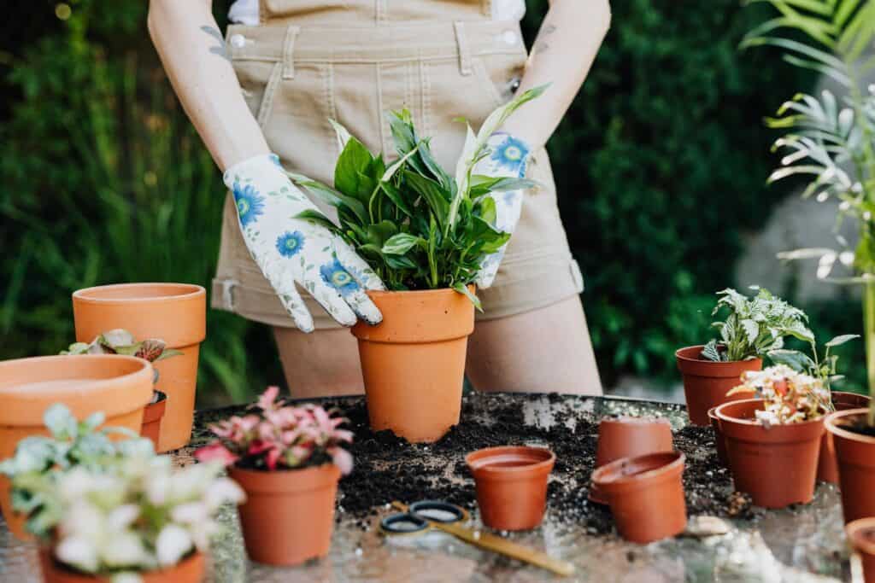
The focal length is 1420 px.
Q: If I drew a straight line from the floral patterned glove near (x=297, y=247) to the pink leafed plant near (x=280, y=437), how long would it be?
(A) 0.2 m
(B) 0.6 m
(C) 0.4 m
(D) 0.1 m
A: (C)
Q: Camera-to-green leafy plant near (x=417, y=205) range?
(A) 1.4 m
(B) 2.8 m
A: (A)
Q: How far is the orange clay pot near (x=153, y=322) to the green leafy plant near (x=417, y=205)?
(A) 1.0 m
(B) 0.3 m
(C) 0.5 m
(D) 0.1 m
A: (B)
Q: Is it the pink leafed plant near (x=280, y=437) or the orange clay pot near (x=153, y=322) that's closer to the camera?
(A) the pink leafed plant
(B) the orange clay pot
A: (A)
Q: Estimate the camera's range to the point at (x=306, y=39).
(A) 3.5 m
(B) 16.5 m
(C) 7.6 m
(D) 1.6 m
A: (D)
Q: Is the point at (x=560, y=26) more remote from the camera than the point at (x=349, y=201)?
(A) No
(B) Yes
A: (B)
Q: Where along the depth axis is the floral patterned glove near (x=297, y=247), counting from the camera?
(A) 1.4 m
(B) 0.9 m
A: (A)
